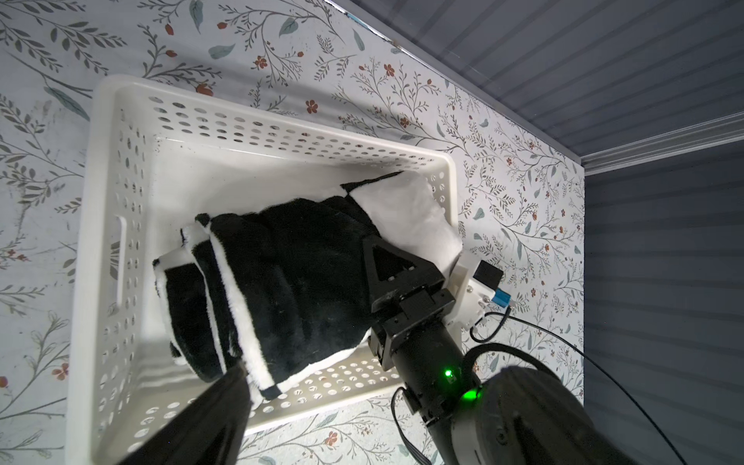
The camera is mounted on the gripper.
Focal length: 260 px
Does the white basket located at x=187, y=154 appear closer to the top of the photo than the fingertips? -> yes
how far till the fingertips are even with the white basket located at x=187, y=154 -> 0.210 meters
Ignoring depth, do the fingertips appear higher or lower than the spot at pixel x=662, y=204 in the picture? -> lower
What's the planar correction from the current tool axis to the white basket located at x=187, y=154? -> 0.189 meters to the left, 0.034 meters up
